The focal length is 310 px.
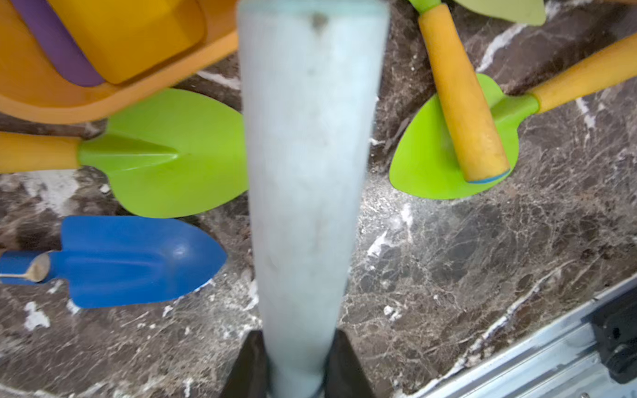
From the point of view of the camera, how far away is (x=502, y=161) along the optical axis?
0.619 feet

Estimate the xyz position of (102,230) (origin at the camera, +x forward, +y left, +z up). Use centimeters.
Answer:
(17.9, 12.9, -1.7)

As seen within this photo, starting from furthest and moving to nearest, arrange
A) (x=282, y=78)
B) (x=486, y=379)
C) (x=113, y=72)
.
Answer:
(x=486, y=379)
(x=113, y=72)
(x=282, y=78)

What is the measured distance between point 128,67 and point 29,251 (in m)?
0.115

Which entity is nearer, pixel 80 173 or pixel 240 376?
pixel 240 376

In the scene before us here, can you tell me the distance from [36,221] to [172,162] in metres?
0.089

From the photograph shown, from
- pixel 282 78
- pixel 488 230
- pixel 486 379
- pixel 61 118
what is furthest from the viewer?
pixel 486 379

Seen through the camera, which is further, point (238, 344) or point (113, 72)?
point (238, 344)

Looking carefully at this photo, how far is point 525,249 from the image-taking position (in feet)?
0.844

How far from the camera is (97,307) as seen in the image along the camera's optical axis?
194 mm

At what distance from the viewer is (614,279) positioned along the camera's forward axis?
28.3 centimetres

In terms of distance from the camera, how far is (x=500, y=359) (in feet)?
0.918

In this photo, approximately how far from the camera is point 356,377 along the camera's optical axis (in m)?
0.078

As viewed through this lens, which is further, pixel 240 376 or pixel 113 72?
pixel 113 72

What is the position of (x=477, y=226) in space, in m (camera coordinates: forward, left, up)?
(0.243, -0.117, -0.018)

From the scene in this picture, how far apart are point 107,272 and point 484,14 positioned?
276mm

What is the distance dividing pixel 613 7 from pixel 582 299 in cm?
21.1

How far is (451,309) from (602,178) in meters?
0.149

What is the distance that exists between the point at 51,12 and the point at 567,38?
1.050 feet

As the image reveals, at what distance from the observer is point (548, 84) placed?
21.1cm

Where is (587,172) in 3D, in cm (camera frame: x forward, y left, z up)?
(25.1, -20.4, 2.0)

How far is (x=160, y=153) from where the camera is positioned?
179mm

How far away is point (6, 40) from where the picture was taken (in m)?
0.129
